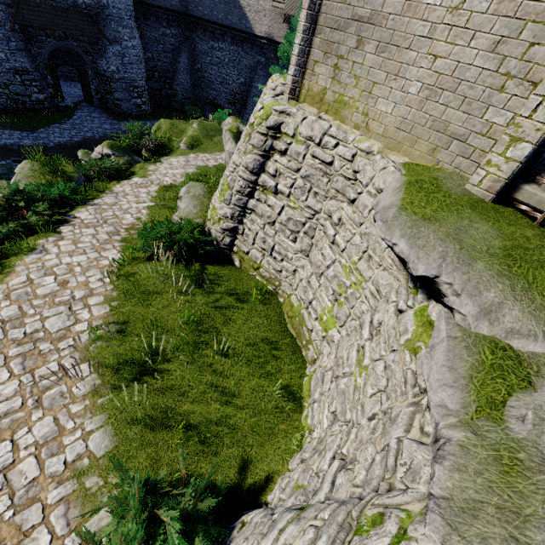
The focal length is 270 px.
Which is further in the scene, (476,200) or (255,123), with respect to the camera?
(255,123)

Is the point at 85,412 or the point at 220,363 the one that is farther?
the point at 220,363

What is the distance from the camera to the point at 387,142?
5426mm

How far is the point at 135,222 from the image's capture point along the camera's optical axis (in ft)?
31.7

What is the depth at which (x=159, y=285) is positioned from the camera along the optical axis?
23.4 ft

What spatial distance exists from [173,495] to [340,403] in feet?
8.79

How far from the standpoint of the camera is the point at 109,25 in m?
22.0

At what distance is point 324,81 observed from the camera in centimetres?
598

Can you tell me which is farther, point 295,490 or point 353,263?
point 353,263

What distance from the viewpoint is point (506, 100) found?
4008mm

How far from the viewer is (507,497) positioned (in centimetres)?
172

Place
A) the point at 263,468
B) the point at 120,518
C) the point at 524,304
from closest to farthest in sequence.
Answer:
1. the point at 524,304
2. the point at 120,518
3. the point at 263,468

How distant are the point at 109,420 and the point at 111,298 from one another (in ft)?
9.29

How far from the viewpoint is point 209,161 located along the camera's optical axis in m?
15.7

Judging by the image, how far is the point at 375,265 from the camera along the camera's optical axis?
493 centimetres

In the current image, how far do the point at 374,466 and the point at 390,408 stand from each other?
82 cm

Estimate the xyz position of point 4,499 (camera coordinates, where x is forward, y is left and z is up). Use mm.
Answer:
(3877, 3810, -3229)

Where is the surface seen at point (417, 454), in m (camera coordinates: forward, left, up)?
(2.30, -1.23, -1.54)

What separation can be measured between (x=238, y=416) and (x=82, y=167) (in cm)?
1230

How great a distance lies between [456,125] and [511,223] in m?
1.93

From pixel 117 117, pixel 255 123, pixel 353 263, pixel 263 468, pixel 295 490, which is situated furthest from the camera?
pixel 117 117

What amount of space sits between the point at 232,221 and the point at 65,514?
6768 mm

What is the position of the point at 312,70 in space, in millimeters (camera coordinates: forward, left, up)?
(6102, -887, 4529)
